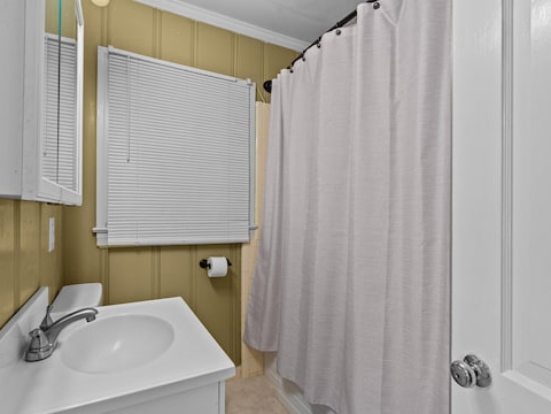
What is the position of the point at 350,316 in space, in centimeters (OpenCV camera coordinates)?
(29, 42, 111)

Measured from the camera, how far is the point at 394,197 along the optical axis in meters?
0.96

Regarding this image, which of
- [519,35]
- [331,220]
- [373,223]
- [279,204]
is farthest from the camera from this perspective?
[279,204]

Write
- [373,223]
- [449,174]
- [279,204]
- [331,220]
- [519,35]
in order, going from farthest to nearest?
1. [279,204]
2. [331,220]
3. [373,223]
4. [449,174]
5. [519,35]

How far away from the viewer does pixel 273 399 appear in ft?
5.48

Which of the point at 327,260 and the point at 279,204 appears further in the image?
the point at 279,204

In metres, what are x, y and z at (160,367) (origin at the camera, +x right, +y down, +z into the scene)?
(-0.32, 0.44, 0.78)

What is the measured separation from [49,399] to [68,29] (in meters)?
0.99

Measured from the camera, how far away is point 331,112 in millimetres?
1252

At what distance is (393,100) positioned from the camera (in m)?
0.99

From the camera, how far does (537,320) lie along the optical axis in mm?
523

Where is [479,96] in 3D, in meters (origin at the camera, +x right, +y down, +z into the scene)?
(0.42, -0.23, 0.61)

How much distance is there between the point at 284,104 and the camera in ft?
5.37

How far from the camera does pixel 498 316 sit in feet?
1.88

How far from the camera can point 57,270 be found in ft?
4.05

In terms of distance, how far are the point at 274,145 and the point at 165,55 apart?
2.61ft

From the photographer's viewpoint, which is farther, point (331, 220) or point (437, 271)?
point (331, 220)

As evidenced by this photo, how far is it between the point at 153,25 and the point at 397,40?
131 centimetres

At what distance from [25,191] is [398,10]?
1.18 m

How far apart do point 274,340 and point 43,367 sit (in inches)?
43.9

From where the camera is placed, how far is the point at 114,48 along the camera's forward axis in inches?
56.1

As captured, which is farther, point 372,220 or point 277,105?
point 277,105

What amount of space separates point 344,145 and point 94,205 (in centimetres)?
124
